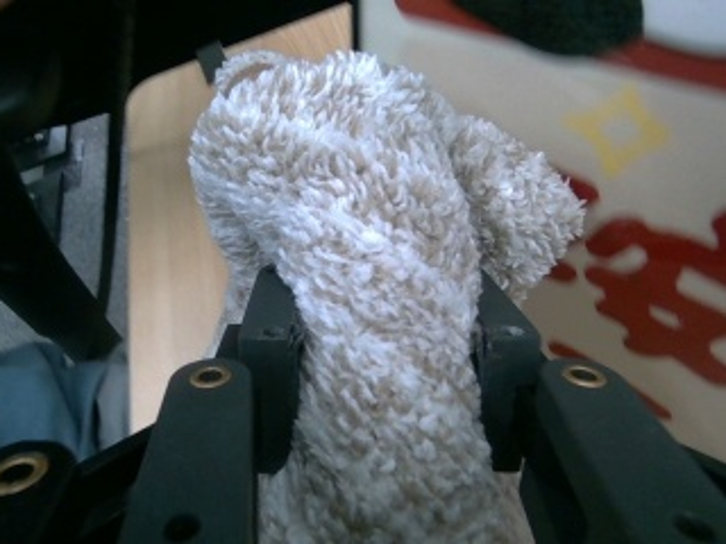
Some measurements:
Question: What is the direct line distance between point (x=620, y=334) and point (x=724, y=248)? Give it in centimeters. A rough figure will do. Digits only.
Answer: 4

Question: Which one is farther, camera-wise: point (x=568, y=409) or point (x=684, y=46)?
Answer: point (x=684, y=46)

Question: Does point (x=591, y=137) sit beyond the 4.9 centimeters mark from the camera? Yes or no?
Answer: Yes.

Question: What's the distance to point (x=724, y=248) from the camera position? Give it in centimeters. A rough figure will do. Digits only.
Answer: 11

Question: Depth to point (x=286, y=452), please. Give it in centimeters. A rough figure will do. Digits only.
Answer: 8

Question: Tell me the distance from the viewpoint to point (x=620, y=334). Give it in centimeters. A rough figure will do. Digits only.
Answer: 15

Question: At what distance from the camera does point (x=98, y=379) appear? Give it in centimeters. A rough figure will do. Digits only.
Answer: 29

